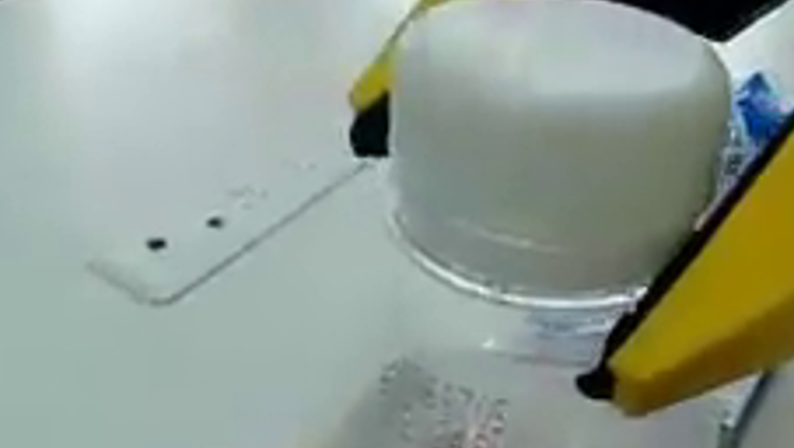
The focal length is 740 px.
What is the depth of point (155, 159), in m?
0.408
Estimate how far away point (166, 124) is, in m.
0.452
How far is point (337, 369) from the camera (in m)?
0.273
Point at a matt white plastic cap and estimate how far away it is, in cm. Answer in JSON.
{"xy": [561, 138], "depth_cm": 6.3}
